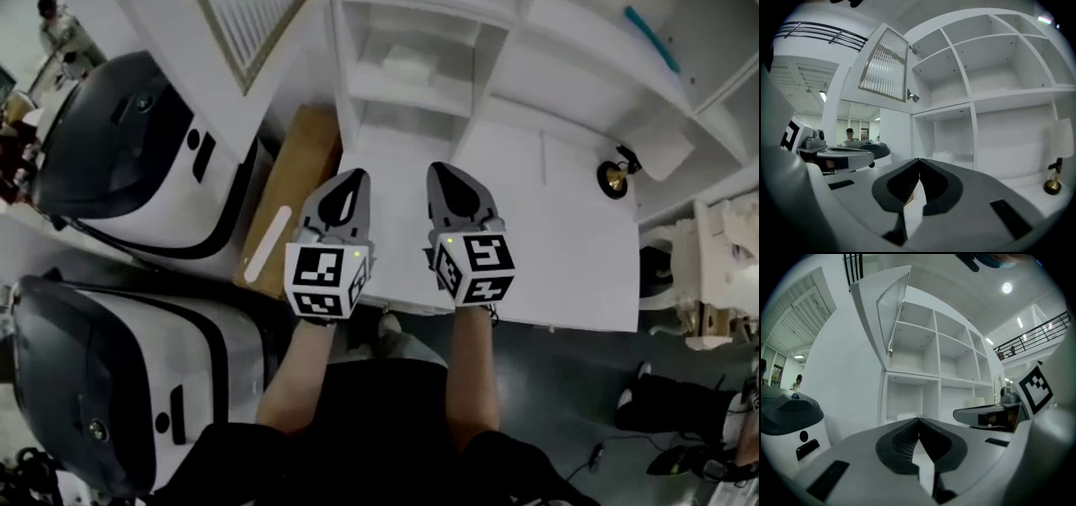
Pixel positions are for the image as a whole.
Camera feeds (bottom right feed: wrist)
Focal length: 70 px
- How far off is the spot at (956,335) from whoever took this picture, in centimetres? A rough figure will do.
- 76 centimetres
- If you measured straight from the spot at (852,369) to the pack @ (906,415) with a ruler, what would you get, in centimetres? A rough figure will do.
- 57 centimetres
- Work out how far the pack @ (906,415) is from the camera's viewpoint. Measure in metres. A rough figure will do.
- 0.36 metres
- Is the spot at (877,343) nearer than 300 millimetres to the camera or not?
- Yes
